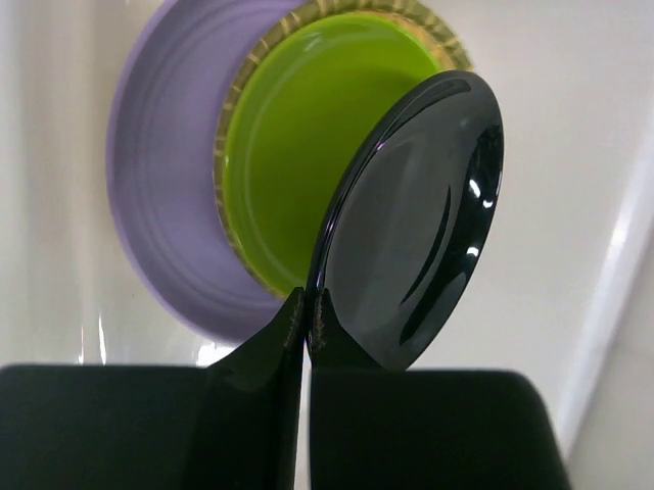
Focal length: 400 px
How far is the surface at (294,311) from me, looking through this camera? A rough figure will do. Somewhere near 12cm.
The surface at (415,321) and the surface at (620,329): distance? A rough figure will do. ~59cm
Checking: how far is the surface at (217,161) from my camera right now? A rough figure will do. Approximately 18cm.
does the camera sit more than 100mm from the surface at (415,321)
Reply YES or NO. YES
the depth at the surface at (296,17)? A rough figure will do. Maybe 18cm.
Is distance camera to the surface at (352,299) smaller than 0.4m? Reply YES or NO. YES
